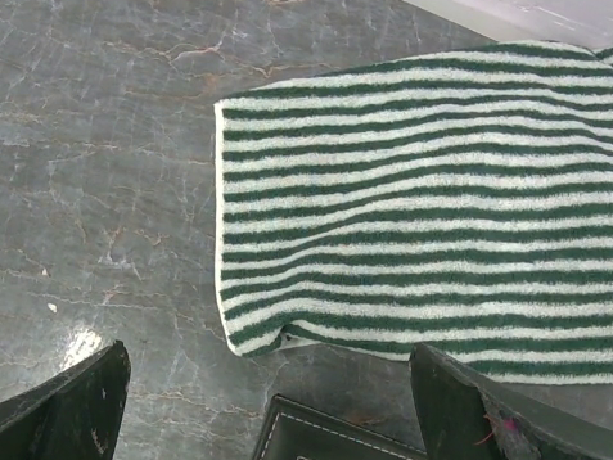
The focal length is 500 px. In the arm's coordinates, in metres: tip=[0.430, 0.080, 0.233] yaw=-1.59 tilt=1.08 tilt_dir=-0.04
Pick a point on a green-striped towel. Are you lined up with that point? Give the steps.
Green-striped towel: at (478, 204)
Going straight down, the gripper lands at: (263, 383)
Error right in the image ≈ 0.155 m
Error up in the image ≈ 0.122 m
Image right, in the arm's axes = (cos(yaw), sin(yaw)) = (cos(-1.59), sin(-1.59)) = (-0.019, -1.000)
Image up, in the arm's axes = (-sin(yaw), cos(yaw)) = (1.000, -0.019)
Move = error right × image right + error up × image up = 0.155 × (-0.019, -1.000) + 0.122 × (1.000, -0.019) = (0.119, -0.157) m
Goal = tip + move = (0.430, 0.080) + (0.119, -0.157) = (0.549, -0.077) m
Distance to move = √(0.119² + (-0.157)²) = 0.197 m
Lined up (within 0.02 m)? 0.197 ≥ 0.02, so no
